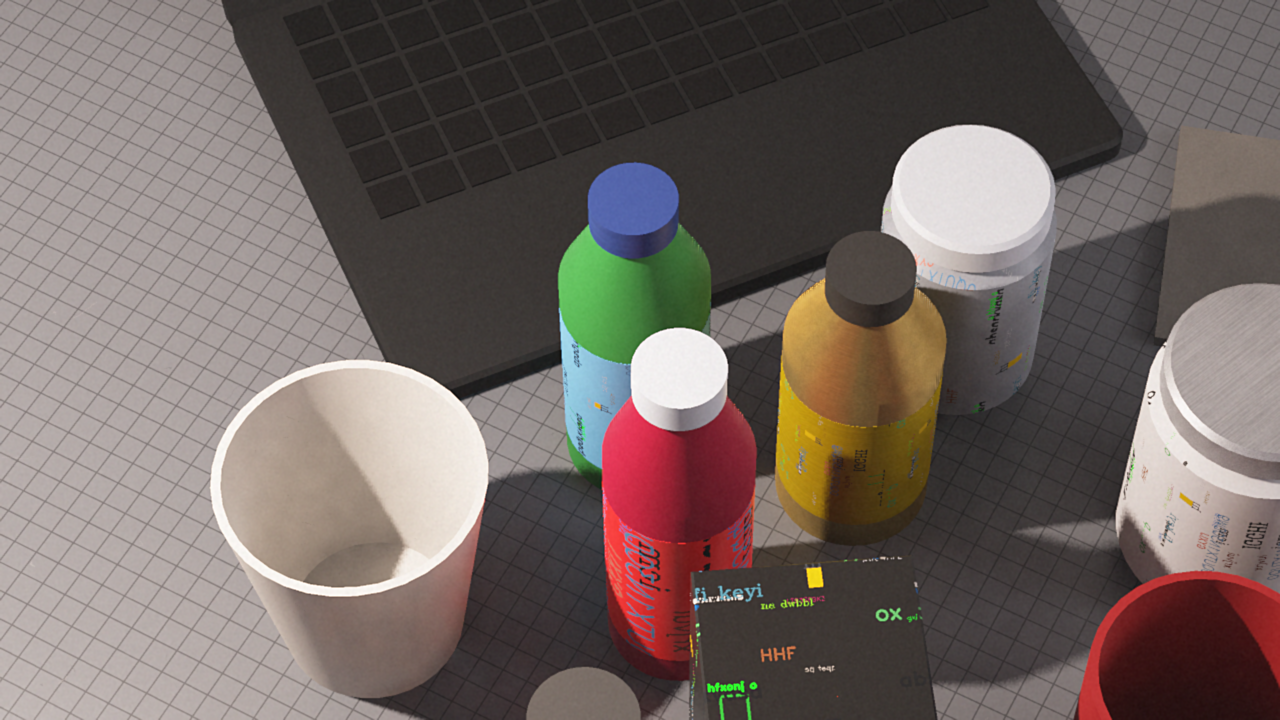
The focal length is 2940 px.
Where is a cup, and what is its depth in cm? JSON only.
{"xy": [356, 518], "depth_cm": 105.1}
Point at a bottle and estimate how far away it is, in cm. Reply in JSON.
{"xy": [623, 298], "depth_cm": 98.4}
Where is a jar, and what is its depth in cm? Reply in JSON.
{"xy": [978, 253], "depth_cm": 100.9}
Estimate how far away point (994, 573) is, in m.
1.058
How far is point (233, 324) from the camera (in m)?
1.122
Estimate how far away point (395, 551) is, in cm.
106.1
